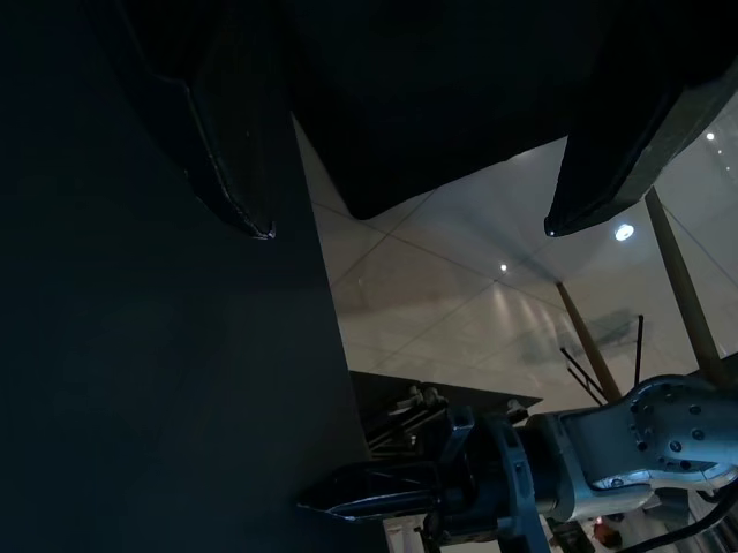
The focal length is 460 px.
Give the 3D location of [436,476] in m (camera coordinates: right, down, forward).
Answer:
(0.038, 0.115, 0.274)

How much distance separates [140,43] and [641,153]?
8.0cm

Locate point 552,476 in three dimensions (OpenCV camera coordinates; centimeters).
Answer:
(10.9, 11.7, 27.7)

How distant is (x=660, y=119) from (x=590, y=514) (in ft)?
0.897

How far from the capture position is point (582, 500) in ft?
0.875

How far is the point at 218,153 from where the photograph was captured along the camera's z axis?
3.03 inches

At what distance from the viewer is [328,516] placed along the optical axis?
0.914ft

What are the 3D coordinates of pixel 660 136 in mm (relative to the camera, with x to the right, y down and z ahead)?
(46, -24, 74)

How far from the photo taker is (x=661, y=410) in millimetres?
265

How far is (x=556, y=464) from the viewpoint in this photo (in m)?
0.278

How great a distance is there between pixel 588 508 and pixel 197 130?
0.297m

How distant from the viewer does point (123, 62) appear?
0.065 metres

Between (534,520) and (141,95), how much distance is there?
0.870 feet

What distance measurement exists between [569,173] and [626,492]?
9.63 inches

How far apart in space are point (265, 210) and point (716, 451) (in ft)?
0.915

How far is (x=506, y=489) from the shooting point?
0.257 m

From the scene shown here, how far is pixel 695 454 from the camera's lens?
252mm

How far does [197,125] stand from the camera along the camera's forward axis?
7.1 centimetres
